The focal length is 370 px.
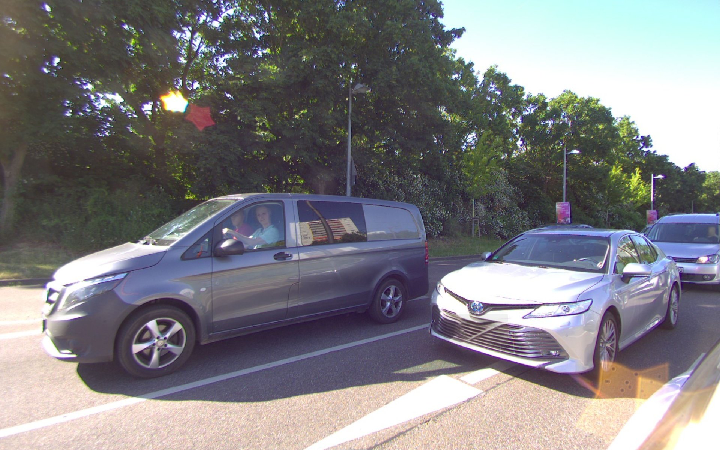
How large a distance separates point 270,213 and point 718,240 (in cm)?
1042

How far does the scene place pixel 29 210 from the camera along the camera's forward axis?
39.3 feet

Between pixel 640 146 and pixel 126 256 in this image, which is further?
pixel 640 146

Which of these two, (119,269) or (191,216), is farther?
(191,216)

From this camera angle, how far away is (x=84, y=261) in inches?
150

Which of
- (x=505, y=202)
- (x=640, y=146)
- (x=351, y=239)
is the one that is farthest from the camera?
(x=640, y=146)

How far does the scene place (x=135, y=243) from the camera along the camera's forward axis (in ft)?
15.0

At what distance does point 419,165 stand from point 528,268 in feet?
73.9

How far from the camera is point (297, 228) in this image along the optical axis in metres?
4.65

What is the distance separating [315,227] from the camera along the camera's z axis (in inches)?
190

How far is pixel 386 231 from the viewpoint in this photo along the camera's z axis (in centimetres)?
562

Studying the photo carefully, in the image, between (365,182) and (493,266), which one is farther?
(365,182)

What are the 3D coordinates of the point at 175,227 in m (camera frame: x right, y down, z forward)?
(-2.48, 0.09, 5.13)

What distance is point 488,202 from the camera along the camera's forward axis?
2635 centimetres

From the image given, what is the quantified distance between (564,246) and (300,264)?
4737 millimetres

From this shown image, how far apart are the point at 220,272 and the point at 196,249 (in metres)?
0.34

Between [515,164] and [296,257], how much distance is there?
29327 mm

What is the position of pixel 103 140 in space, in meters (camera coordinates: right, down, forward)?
(-10.22, -3.16, 15.12)

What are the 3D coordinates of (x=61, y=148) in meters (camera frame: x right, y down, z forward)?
(-10.98, -2.61, 13.92)

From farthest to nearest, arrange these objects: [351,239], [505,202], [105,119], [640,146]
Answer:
[640,146] > [505,202] > [105,119] > [351,239]

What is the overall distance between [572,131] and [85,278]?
32.9m

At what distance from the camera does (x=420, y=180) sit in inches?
926

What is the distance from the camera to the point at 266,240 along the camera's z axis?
4.64 meters
